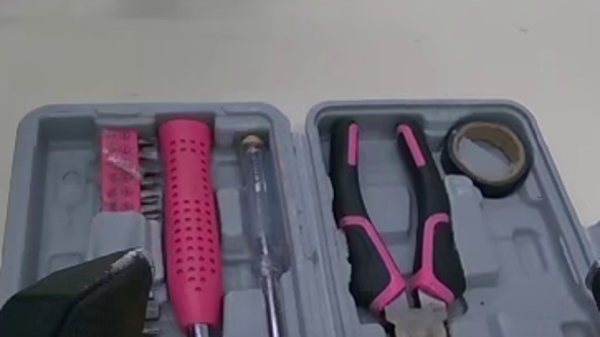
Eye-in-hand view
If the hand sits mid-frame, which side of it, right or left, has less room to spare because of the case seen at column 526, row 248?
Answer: right
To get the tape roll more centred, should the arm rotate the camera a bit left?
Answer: no
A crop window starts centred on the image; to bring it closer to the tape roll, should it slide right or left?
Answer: right
